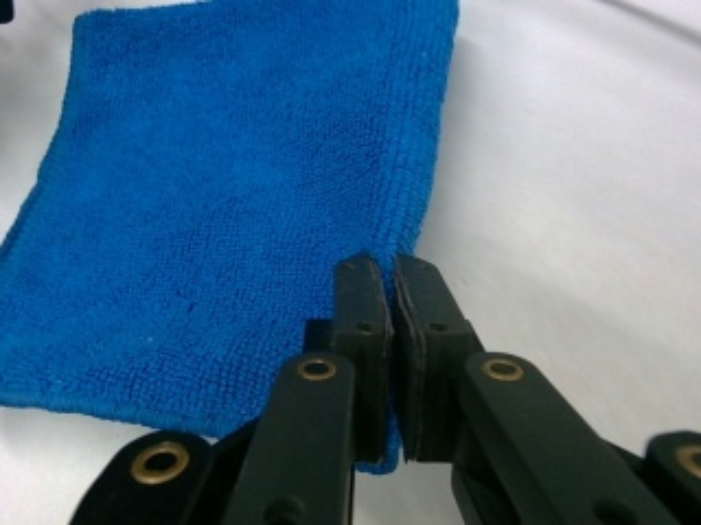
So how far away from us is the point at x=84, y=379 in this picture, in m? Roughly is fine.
I'd estimate 0.12 meters.
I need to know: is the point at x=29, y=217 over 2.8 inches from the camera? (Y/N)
Y.
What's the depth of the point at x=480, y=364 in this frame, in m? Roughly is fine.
The point at x=480, y=364 sits about 0.07 meters away.
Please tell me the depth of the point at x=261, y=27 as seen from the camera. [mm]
It's roughly 181 millimeters from the lens.
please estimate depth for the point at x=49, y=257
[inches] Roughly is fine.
Depth: 6 inches.
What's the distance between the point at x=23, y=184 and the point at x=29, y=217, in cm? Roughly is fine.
Estimated: 4 centimeters.
